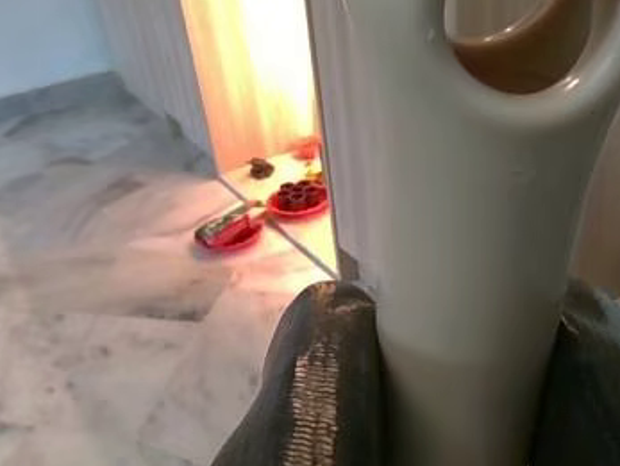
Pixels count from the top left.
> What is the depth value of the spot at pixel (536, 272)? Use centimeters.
Around 6.9 centimeters.
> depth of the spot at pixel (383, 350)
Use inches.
Around 3.1 inches.
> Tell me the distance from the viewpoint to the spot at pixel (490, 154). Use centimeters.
Around 6.2 centimeters.
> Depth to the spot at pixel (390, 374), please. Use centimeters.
Around 7.9 centimeters.
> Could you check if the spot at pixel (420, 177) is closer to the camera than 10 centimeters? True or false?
True.
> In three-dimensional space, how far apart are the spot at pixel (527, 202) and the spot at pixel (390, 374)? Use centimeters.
Around 2.6 centimeters.
